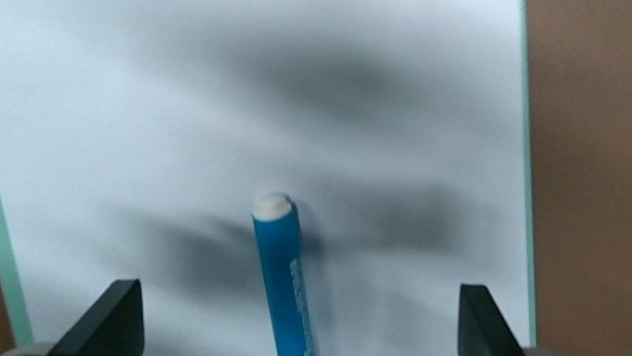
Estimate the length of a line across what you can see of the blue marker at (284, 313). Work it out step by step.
Physical span: about 1.5 cm
Opposite edges: (271, 315), (308, 310)
Span in pixels = sqrt((308 - 271)^2 + (315 - 310)^2) = 37 px
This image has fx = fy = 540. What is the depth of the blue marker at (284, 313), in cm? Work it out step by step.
Distance from the camera = focal length * physical span / span in pixels = 540 * 1.5 / 37 = 21.9 cm
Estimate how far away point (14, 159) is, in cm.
21.4
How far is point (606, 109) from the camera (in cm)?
20.3
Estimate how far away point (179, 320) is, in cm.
22.6
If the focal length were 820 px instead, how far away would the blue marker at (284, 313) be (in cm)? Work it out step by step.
Distance from the camera = focal length * physical span / span in pixels = 820 * 1.5 / 37 = 33.2 cm
